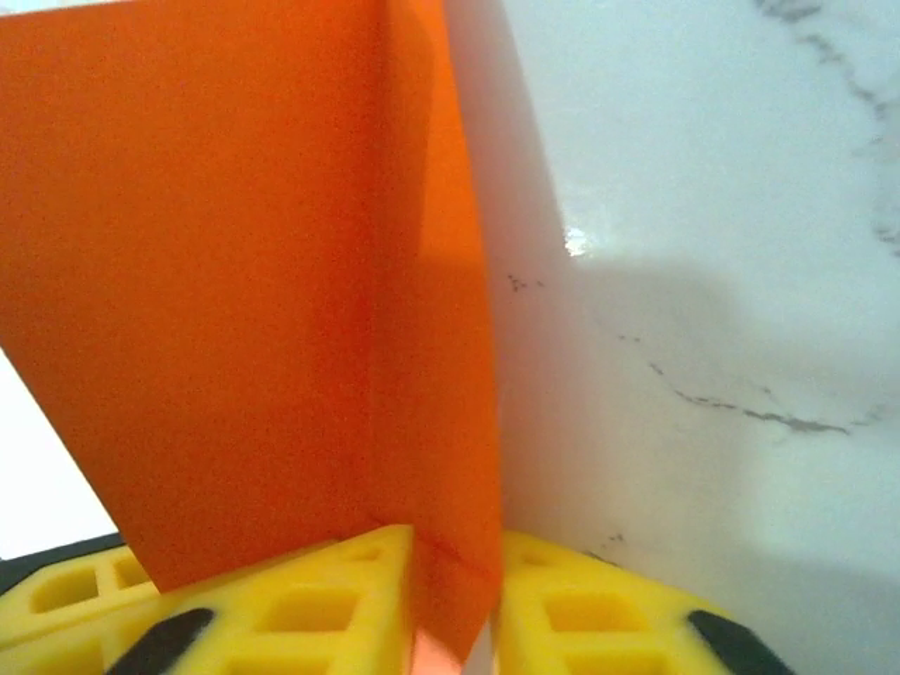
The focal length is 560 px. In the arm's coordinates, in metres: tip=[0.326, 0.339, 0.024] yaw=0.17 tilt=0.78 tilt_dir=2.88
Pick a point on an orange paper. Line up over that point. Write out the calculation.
Orange paper: at (245, 322)
Where the gripper would land: (453, 555)
Error right in the picture ≈ -0.023 m
Error up in the picture ≈ 0.039 m
Picture right, in the arm's axes = (cos(yaw), sin(yaw)) = (cos(0.17), sin(0.17)) = (0.986, 0.169)
Picture up, in the arm's axes = (-sin(yaw), cos(yaw)) = (-0.169, 0.986)
Move = error right * picture right + error up * picture up = -0.023 * (0.986, 0.169) + 0.039 * (-0.169, 0.986) = (-0.029, 0.035) m
Target = tip + move = (0.326, 0.339) + (-0.029, 0.035) = (0.297, 0.374) m
Distance to move = sqrt((-0.029)^2 + 0.035^2) = 0.045 m
Lined up before the move (within 0.02 m)? 0.045 >= 0.02, so no
